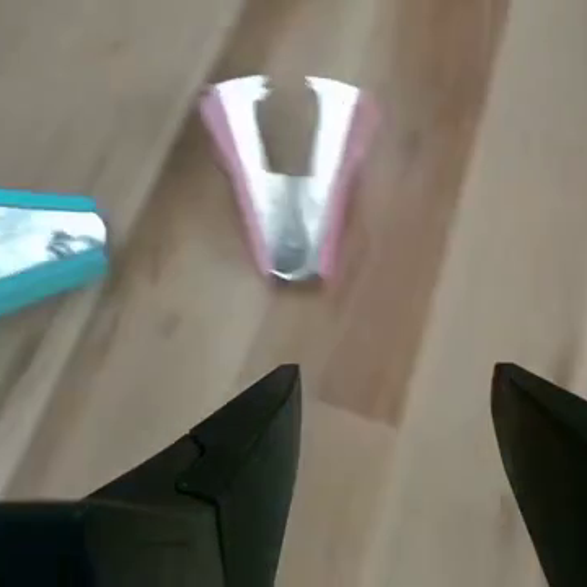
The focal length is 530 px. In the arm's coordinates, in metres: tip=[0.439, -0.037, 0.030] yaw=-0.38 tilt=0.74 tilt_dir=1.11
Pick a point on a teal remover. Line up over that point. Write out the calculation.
Teal remover: pixel (18, 243)
Where the gripper would land: (384, 410)
Gap right in the picture ≈ -0.096 m
Gap up in the picture ≈ 0.038 m
Picture right, in the arm's axes = (cos(yaw), sin(yaw)) = (cos(-0.38), sin(-0.38)) = (0.929, -0.371)
Picture up, in the arm's axes = (-sin(yaw), cos(yaw)) = (0.371, 0.929)
Move = gap right × picture right + gap up × picture up = -0.096 × (0.929, -0.371) + 0.038 × (0.371, 0.929) = (-0.075, 0.071) m
New position = tip + move = (0.439, -0.037) + (-0.075, 0.071) = (0.364, 0.034) m
Distance to move = √((-0.075)² + 0.071²) = 0.103 m
Lined up to begin with (within 0.02 m)? 0.103 ≥ 0.02, so no
